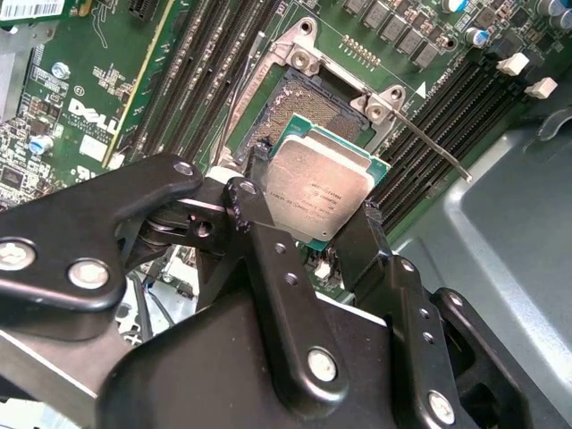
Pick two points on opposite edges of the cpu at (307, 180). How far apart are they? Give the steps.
True size ≈ 4.4 cm
Edge pixels: (270, 159), (357, 210)
Apparent size = √((357 − 270)² + (210 − 159)²) = 101 px
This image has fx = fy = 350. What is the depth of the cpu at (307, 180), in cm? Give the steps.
Depth = focal length × true size ÷ apparent size = 350 × 4.4 ÷ 101 = 15.2 cm
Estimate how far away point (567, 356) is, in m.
0.121
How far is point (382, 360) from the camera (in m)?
0.082
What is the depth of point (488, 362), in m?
0.097
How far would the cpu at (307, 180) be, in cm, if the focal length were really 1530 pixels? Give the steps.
Depth = focal length × true size ÷ apparent size = 1530 × 4.4 ÷ 101 = 66.7 cm
